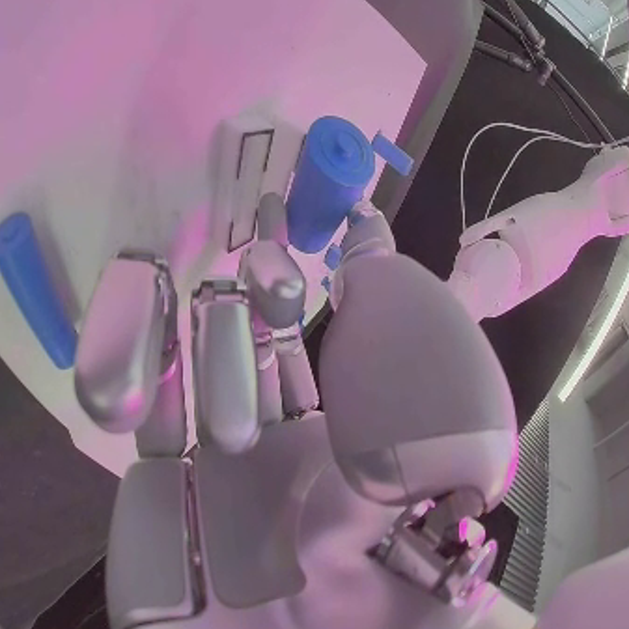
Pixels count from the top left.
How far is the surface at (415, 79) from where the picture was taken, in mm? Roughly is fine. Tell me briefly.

227 mm.

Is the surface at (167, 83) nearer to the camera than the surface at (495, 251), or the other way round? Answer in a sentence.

The surface at (167, 83) is the nearer one.

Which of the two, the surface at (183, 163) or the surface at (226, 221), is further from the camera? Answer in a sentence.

The surface at (226, 221) is more distant.

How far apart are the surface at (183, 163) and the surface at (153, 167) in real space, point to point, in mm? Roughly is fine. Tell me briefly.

14 mm or so.

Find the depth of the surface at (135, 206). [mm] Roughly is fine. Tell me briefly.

Depth: 80 mm.

